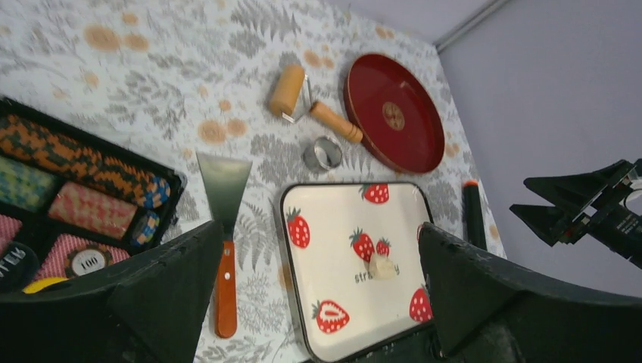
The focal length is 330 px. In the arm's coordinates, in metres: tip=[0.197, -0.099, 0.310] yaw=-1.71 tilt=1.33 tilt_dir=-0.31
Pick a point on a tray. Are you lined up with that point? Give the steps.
Tray: pixel (359, 310)
Spot straight below the gripper: (173, 284)
Gap right in the image ≈ 0.282 m
Gap up in the image ≈ -0.022 m
Image right, in the arm's axes = (cos(yaw), sin(yaw)) = (cos(-1.71), sin(-1.71)) = (-0.139, -0.990)
Image up, in the arm's axes = (-sin(yaw), cos(yaw)) = (0.990, -0.139)
Move = gap right · image right + gap up · image up = 0.282 · (-0.139, -0.990) + (-0.022) · (0.990, -0.139) = (-0.061, -0.276) m
Target = tip + move = (0.197, -0.099) + (-0.061, -0.276) = (0.136, -0.375) m
Distance to move = √((-0.061)² + (-0.276)²) = 0.283 m
Lined up (within 0.02 m)? 0.283 ≥ 0.02, so no
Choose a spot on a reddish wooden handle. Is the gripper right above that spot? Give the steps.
Reddish wooden handle: pixel (225, 277)
Spot straight below the gripper: (173, 284)
Gap right in the image ≈ 0.056 m
Gap up in the image ≈ 0.011 m
Image right, in the arm's axes = (cos(yaw), sin(yaw)) = (cos(-1.71), sin(-1.71)) = (-0.139, -0.990)
Image up, in the arm's axes = (-sin(yaw), cos(yaw)) = (0.990, -0.139)
Move = gap right · image right + gap up · image up = 0.056 · (-0.139, -0.990) + 0.011 · (0.990, -0.139) = (0.003, -0.057) m
Target = tip + move = (0.197, -0.099) + (0.003, -0.057) = (0.200, -0.156) m
Distance to move = √(0.003² + (-0.057)²) = 0.057 m
Lined up (within 0.02 m)? 0.057 ≥ 0.02, so no
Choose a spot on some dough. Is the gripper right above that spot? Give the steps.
Dough: pixel (381, 271)
Spot straight below the gripper: (173, 284)
Gap right in the image ≈ 0.313 m
Gap up in the image ≈ 0.038 m
Image right, in the arm's axes = (cos(yaw), sin(yaw)) = (cos(-1.71), sin(-1.71)) = (-0.139, -0.990)
Image up, in the arm's axes = (-sin(yaw), cos(yaw)) = (0.990, -0.139)
Move = gap right · image right + gap up · image up = 0.313 · (-0.139, -0.990) + 0.038 · (0.990, -0.139) = (-0.006, -0.315) m
Target = tip + move = (0.197, -0.099) + (-0.006, -0.315) = (0.191, -0.414) m
Distance to move = √((-0.006)² + (-0.315)²) = 0.315 m
Lined up (within 0.02 m)? 0.315 ≥ 0.02, so no
